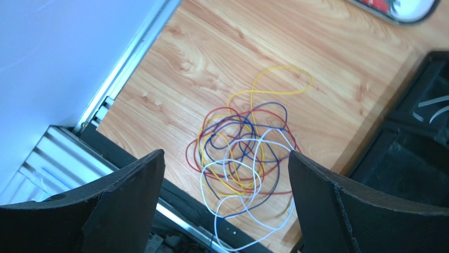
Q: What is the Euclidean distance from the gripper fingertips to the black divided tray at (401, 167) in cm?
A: 32.8
